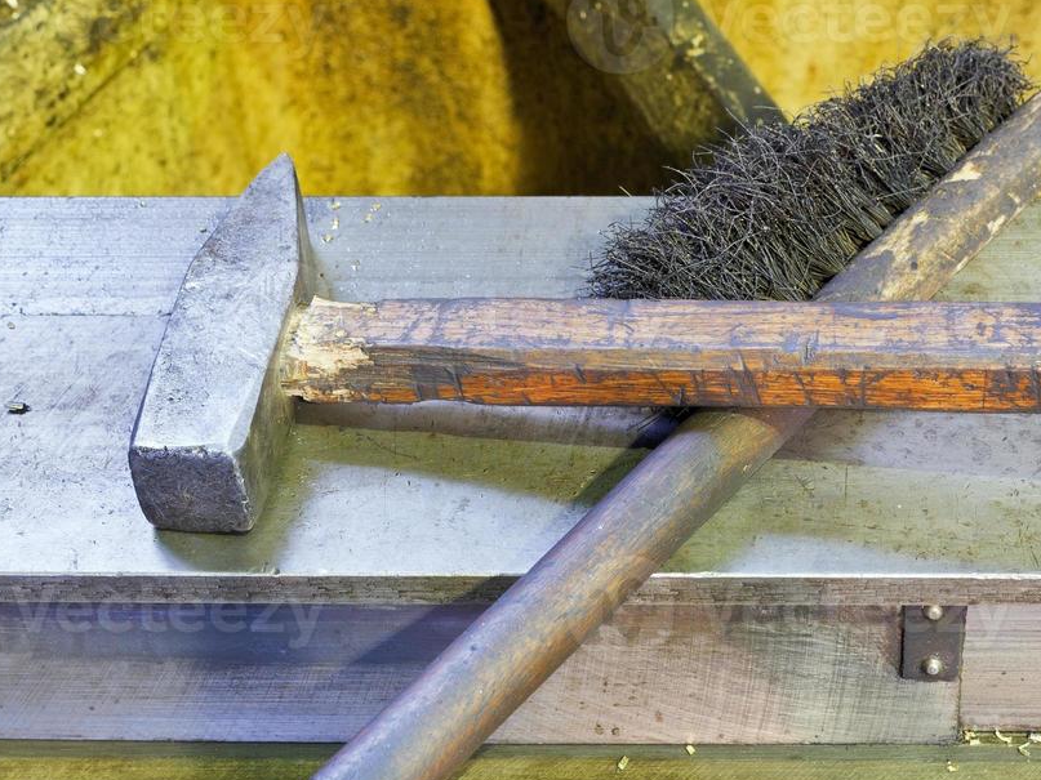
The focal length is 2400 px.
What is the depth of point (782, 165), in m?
0.707
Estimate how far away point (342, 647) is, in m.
0.658
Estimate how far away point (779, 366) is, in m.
0.632
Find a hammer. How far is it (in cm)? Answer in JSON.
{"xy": [608, 361], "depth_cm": 63.7}
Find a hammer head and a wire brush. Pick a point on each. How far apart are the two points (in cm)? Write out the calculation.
Hammer head: pixel (225, 366), depth ≈ 63.9 cm
Wire brush: pixel (810, 181), depth ≈ 70.3 cm
Offset across the image ≈ 16.8 cm
Depth offset = 70.3 - 63.9 = 6.4 cm
Distance = √(offset across the image² + depth offset²) = √(16.8² + 6.4²) = 18.0 cm
